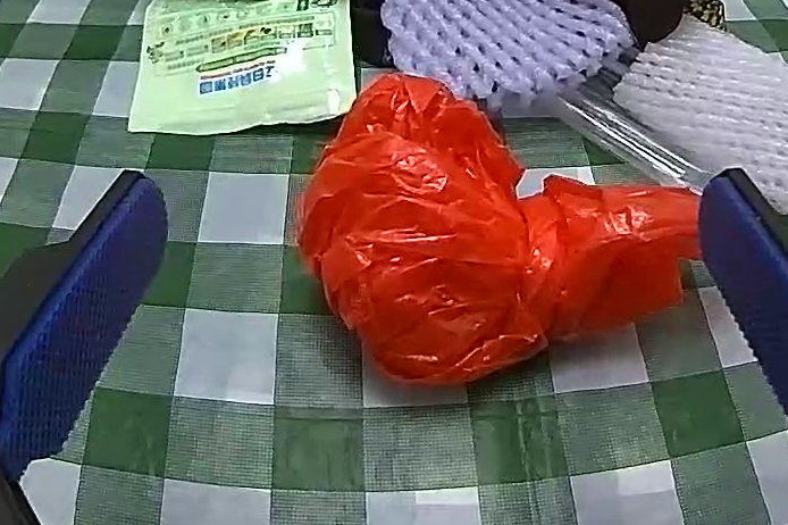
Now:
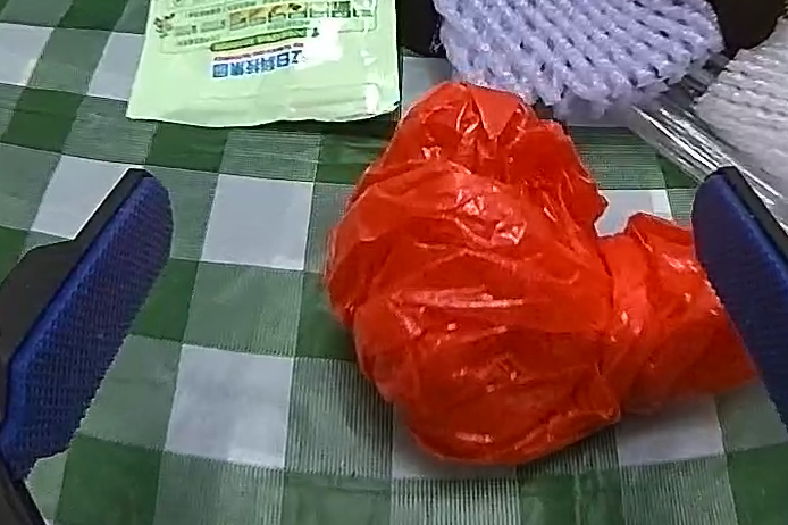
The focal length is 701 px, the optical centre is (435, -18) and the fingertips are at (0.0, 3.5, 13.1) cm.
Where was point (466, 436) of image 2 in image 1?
[416, 357]
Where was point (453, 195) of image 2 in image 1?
[389, 156]
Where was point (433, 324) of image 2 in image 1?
[380, 257]
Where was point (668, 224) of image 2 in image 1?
[579, 184]
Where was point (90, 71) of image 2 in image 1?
[93, 94]
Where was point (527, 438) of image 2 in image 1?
[467, 356]
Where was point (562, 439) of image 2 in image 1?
[498, 360]
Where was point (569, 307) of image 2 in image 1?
[489, 243]
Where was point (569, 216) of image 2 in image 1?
[487, 175]
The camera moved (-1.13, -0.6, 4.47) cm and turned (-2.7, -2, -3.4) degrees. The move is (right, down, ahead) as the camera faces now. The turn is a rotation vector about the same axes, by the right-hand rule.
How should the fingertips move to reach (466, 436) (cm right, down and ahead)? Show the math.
Match in image 1: (416, 357)
Lens distortion: too large to triangulate
Estimated depth ~ 12.8 cm
Right of the camera ~ 0.7 cm
Down from the camera ~ 9.8 cm
From the fingertips = (right, down, depth) - fingertips = (0.7, 9.8, 12.8) - (0.0, 3.5, 13.1) = (0.7, 6.3, -0.3) cm
Would the fingertips close on that exact spot? no
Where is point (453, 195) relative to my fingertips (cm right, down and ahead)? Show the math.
Match in image 1: (389, 156)
Lens distortion: small
With the camera's turn undone = (389, 156) rotated by (2.7, 2, 3.4) degrees = (405, 119)
Parallax in y = 119 - 195 = -76 px
Pixels from centre = 119 - (-18) = 137 px
Depth = (focal length * move down - pixels from centre * move ahead) / parallax = (701 * (-0.6) - 137 * 4.47) / (-76) = (-420.6 - 612.39) / (-76) = -1032.99 / (-76) = 13.6 cm
Right of the camera ~ 0.4 cm
Down from the camera ~ 4.3 cm
From the fingertips = (right, down, depth) - fingertips = (0.4, 4.3, 13.6) - (0.0, 3.5, 13.1) = (0.4, 0.8, 0.5) cm
Would the fingertips close on that exact spot? yes
